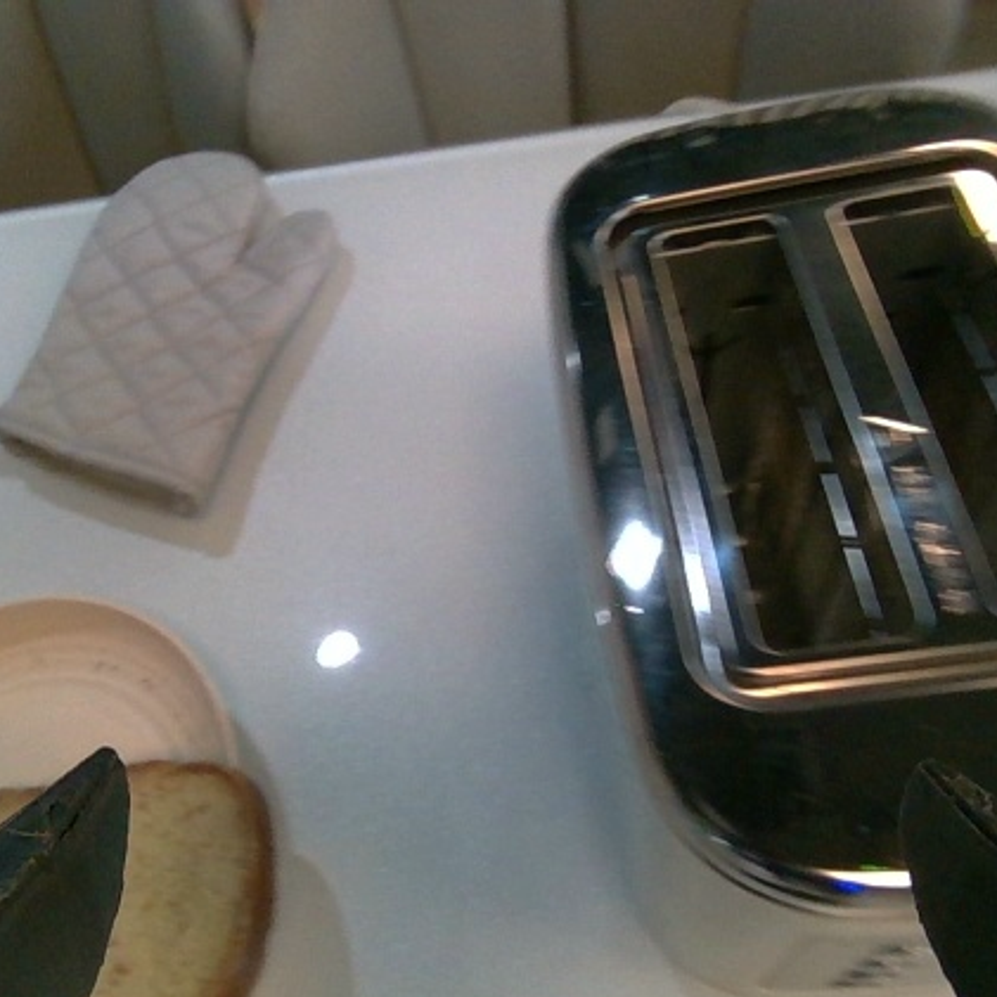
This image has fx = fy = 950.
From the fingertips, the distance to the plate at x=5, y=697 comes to 16 in.
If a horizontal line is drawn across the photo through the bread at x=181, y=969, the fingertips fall above it.
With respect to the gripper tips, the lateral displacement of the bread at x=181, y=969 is 4 in left.
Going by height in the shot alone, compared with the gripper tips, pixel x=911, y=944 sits lower.
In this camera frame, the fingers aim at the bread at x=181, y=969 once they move down.
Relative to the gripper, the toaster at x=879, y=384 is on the right.
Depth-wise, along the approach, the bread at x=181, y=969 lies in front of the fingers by 5 in.
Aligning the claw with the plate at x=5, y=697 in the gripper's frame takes 8 in left and 8 in down.
